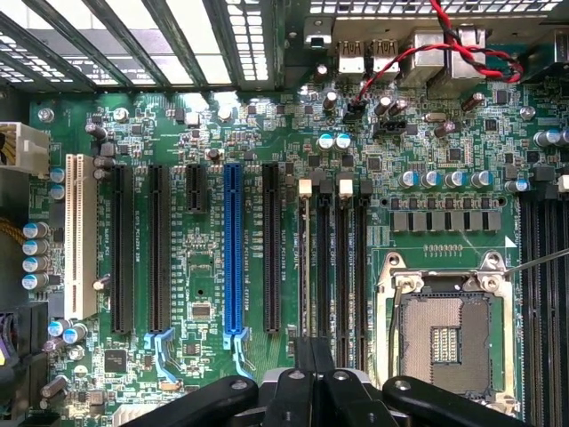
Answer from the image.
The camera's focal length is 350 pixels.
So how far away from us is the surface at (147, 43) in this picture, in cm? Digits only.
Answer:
15.0
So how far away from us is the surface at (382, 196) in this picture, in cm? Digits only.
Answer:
19.4
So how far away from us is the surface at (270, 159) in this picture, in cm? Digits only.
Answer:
19.5
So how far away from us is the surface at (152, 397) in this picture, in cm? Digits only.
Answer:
19.1
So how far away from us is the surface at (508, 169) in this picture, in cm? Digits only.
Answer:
19.5
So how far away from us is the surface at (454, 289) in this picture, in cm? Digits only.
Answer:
19.2
